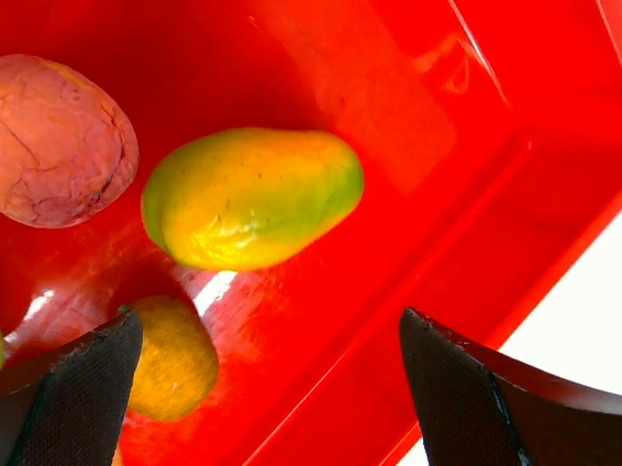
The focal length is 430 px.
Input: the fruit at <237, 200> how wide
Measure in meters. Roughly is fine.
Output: Probably around 0.06 m.
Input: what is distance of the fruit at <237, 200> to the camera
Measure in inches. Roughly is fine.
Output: 7 in from the camera.
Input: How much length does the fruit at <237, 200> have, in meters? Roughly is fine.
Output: 0.10 m, roughly.
